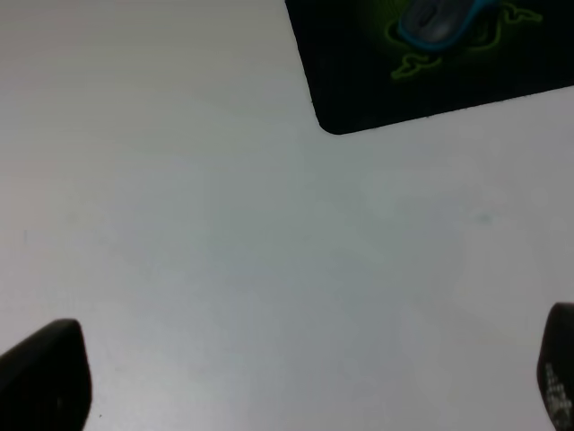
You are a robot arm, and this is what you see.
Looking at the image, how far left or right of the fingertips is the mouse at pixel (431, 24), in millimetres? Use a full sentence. I need to move sideways to line up with the mouse at pixel (431, 24), and the move is 121 mm right.
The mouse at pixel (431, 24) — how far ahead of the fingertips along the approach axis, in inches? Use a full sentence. In the gripper's forward direction, the gap from the tips to the mouse at pixel (431, 24) measures 15.9 in.
